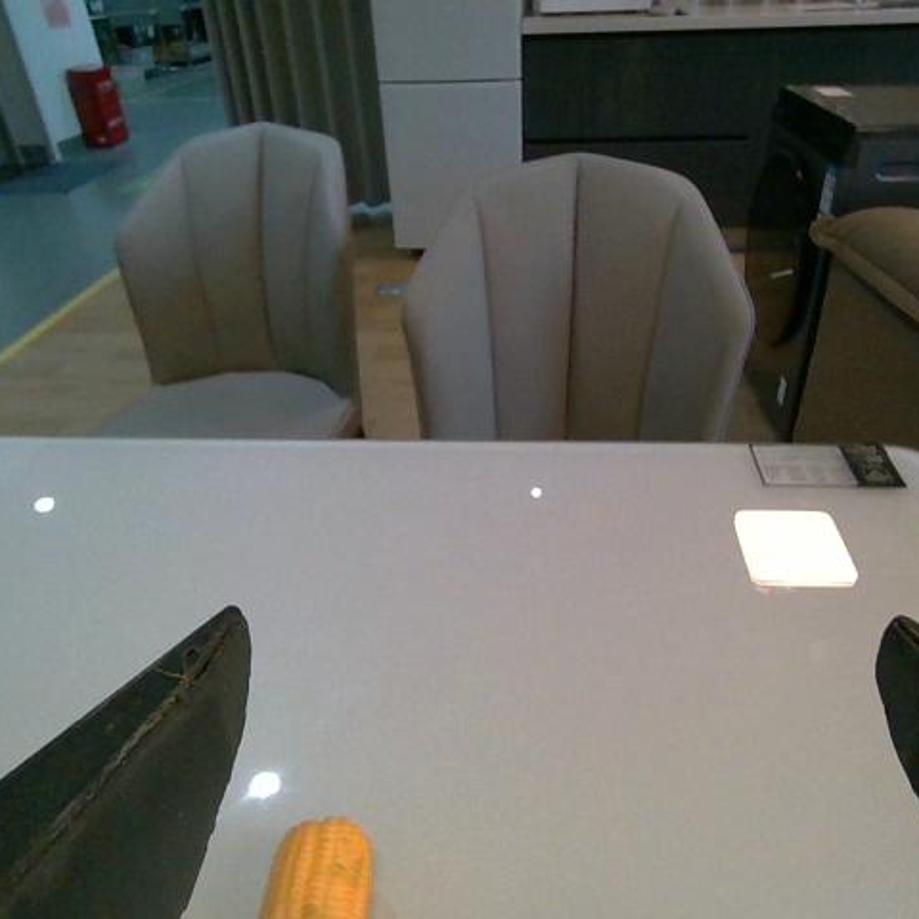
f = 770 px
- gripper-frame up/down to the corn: down by 27.4 centimetres
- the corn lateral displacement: left by 9.5 centimetres
